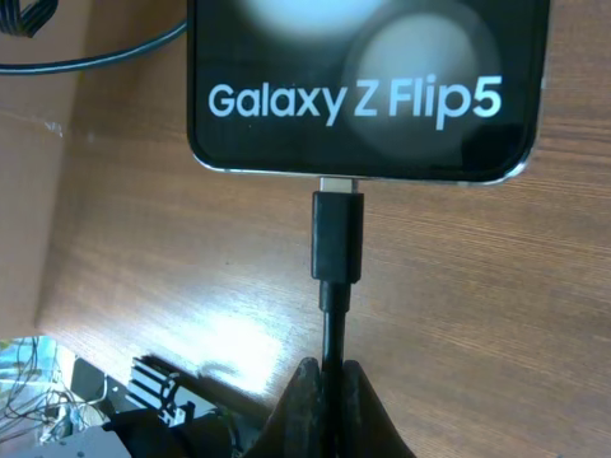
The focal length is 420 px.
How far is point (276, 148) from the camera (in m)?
0.085
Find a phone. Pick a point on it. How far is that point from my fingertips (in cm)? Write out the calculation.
Where the fingertips would meet: at (335, 380), depth ≈ 9.5 cm
Phone: at (346, 88), depth ≈ 8.0 cm
Forward = object depth - fingertip depth = 8.0 - 9.5 = -1.5 cm
Right of the fingertips ≈ 0.2 cm
Down from the fingertips ≈ -6.2 cm
Total distance = √(forward² + right² + down²) = √((-1.5)² + 0.2² + (-6.2)²) = 6.4 cm
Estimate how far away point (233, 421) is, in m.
0.476
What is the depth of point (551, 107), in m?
0.351
